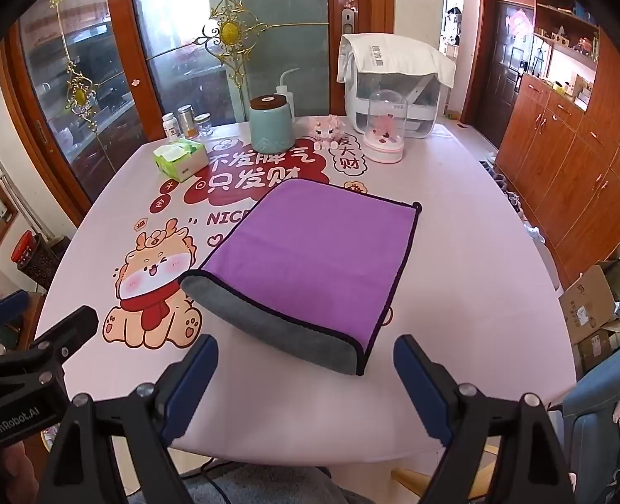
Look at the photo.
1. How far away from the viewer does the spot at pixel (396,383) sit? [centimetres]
27.6 centimetres.
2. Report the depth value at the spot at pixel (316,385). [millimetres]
I'd say 282 millimetres.
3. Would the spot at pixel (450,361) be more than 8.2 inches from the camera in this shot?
yes
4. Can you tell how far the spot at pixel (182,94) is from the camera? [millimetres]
It's about 679 millimetres away.
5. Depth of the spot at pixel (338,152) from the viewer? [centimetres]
It's about 60.1 centimetres away.
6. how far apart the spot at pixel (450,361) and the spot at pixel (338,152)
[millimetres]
roughly 521 millimetres
